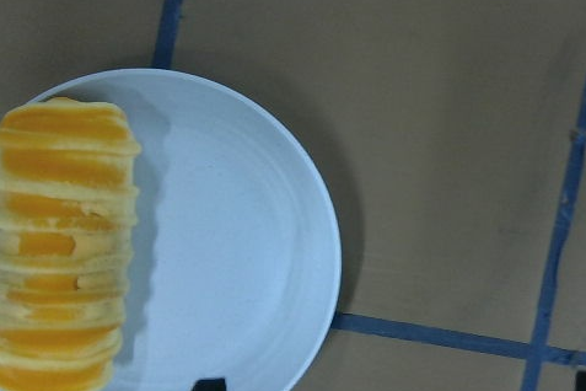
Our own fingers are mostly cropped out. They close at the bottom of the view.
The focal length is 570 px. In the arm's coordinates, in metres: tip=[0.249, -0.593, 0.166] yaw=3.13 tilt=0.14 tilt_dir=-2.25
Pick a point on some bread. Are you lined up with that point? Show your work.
Bread: at (58, 247)
Going straight down, the gripper lands at: (350, 281)
Gap right in the picture: about -0.140 m
Gap up in the picture: about 0.030 m
Picture right, in the arm's axes = (cos(yaw), sin(yaw)) = (cos(3.13), sin(3.13)) = (-1.000, 0.012)
Picture up, in the arm's axes = (-sin(yaw), cos(yaw)) = (-0.012, -1.000)
Move = gap right * picture right + gap up * picture up = -0.140 * (-1.000, 0.012) + 0.030 * (-0.012, -1.000) = (0.140, -0.032) m
Goal = tip + move = (0.249, -0.593) + (0.140, -0.032) = (0.389, -0.625) m
Length of the move = sqrt(0.140^2 + (-0.032)^2) = 0.144 m
Lined up (within 0.02 m)? 0.144 >= 0.02, so no
